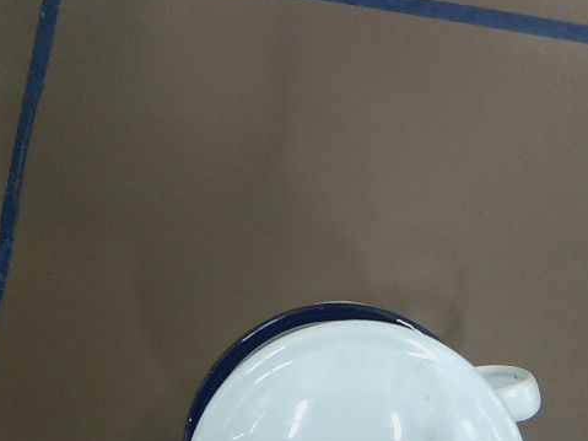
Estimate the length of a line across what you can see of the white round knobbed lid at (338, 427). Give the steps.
Physical size ≈ 9.6 cm
Edges: (195, 427), (516, 427)
Size in the image = 516 − 195 = 321 px
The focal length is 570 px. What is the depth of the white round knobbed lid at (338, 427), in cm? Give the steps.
Distance from the camera = focal length × physical size / size in the image = 570 × 9.6 / 321 = 17.0 cm
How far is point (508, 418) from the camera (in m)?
0.174
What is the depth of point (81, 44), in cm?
30.6
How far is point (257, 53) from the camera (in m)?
0.302
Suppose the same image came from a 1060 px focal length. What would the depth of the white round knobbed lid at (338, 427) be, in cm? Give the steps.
Distance from the camera = focal length × physical size / size in the image = 1060 × 9.6 / 321 = 31.7 cm
